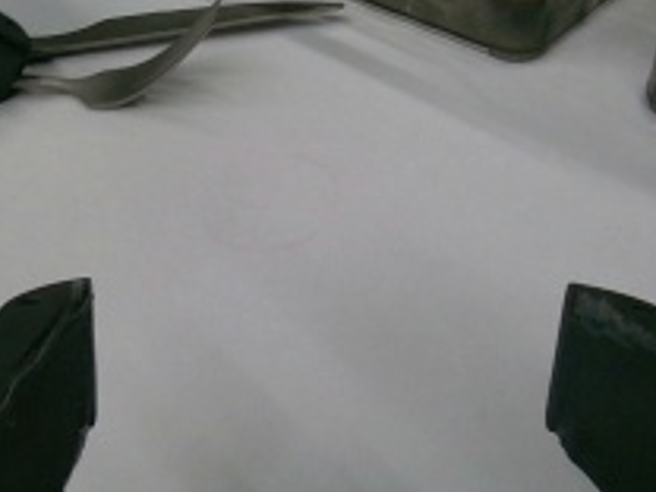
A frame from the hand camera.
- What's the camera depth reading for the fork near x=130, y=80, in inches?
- 9.3 in
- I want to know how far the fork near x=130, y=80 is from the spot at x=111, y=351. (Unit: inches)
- 4.5 in
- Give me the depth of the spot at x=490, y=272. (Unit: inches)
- 6.7 in
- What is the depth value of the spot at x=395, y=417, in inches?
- 5.7 in
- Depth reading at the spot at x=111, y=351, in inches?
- 6.4 in
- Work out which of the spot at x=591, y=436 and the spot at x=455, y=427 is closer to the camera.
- The spot at x=591, y=436
